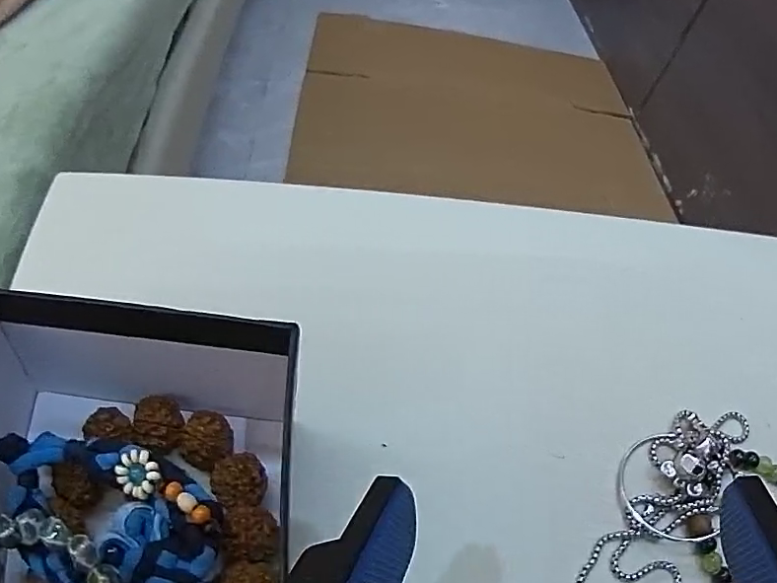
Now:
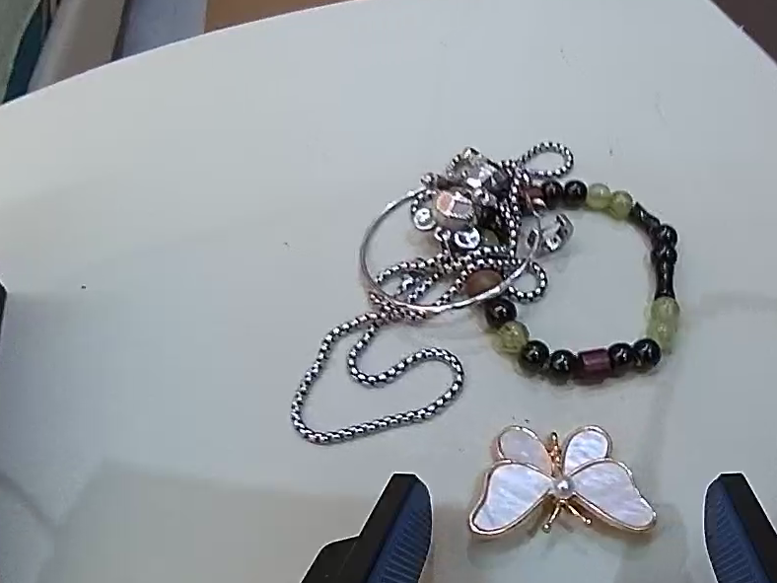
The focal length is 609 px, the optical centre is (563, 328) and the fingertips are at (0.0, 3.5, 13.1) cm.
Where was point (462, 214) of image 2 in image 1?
[696, 474]
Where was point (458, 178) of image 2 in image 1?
[690, 440]
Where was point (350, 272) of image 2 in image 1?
[611, 494]
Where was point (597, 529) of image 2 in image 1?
out of view
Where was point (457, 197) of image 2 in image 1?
[690, 457]
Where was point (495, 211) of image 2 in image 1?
[714, 474]
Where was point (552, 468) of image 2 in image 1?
out of view
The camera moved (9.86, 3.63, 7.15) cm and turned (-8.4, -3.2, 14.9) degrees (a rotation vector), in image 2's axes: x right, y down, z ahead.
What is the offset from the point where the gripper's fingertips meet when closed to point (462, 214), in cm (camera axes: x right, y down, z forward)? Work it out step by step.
Match in image 1: (696, 474)
Lens distortion: small
With the camera's turn undone = (696, 474) rotated by (8.4, 3.2, -14.9) degrees = (750, 342)
Shift in x = 750 - 462 = 288 px
Pixels from centre = 750 - 563 = 187 px
Depth = (focal length × move right - pixels from centre × move ahead) / shift = (609 × 9.86 - 187 × 7.15) / 288 = (6004.74 - 1337.05) / 288 = 4667.69 / 288 = 16.2 cm
Right of the camera = (x - centre x) × depth / focal length = (462 - 563) × 16.2 / 609 = -2.7 cm
Down from the camera = (y - centre y) × depth / focal length = (214 - 328) × 16.2 / 609 = -3.0 cm
From the fingertips = (right, down, depth) - fingertips = (-2.7, -3.0, 16.2) - (0.0, 3.5, 13.1) = (-2.7, -6.5, 3.1) cm
If I closed now, would that point be between the fingertips? no
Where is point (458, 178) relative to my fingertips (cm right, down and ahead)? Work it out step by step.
Match in image 1: (690, 440)
Lens distortion: small
With the camera's turn undone = (690, 440) rotated by (8.4, 3.2, -14.9) degrees = (737, 311)
Shift in x = 737 - 458 = 279 px
Pixels from centre = 737 - 563 = 174 px
Depth = (focal length × move right - pixels from centre × move ahead) / shift = (609 × 9.86 - 174 × 7.15) / 279 = (6004.74 - 1244.1) / 279 = 4760.64 / 279 = 17.1 cm
Right of the camera ≈ -3.1 cm
Down from the camera ≈ -4.4 cm
From the fingertips = (right, down, depth) - fingertips = (-3.1, -4.4, 17.1) - (0.0, 3.5, 13.1) = (-3.1, -7.9, 4.0) cm
If I closed now, would that point be between the fingertips? no
